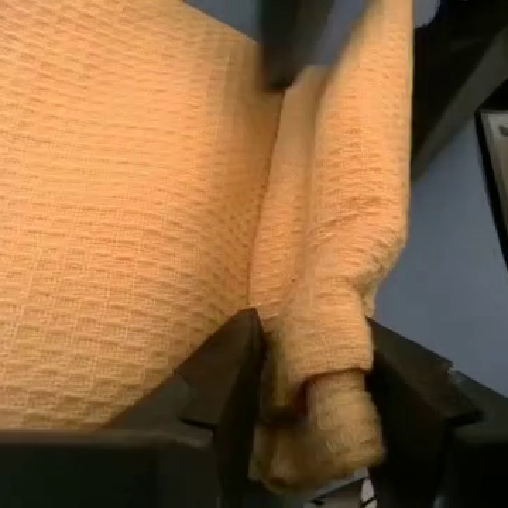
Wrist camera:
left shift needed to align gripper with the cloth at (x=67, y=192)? yes
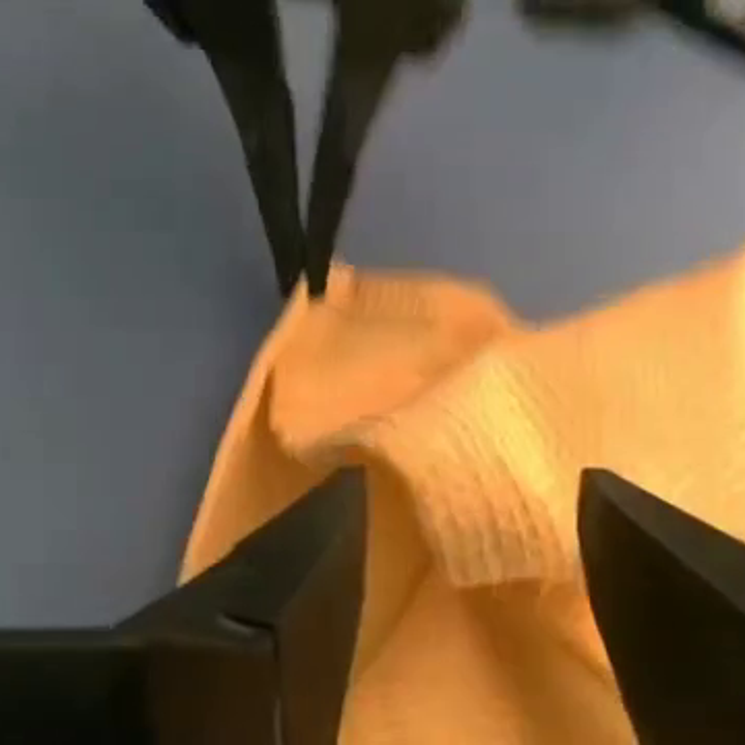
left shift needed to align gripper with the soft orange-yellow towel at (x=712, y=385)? no
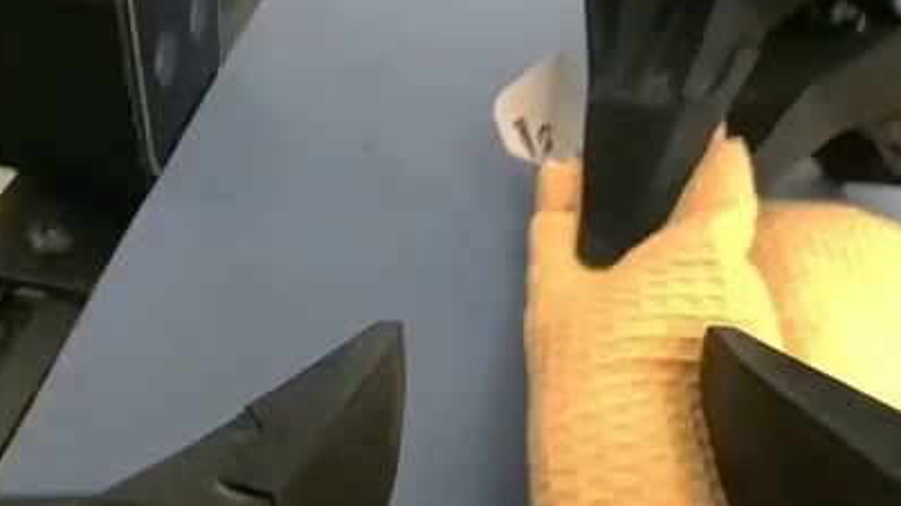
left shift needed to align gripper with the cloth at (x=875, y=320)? no
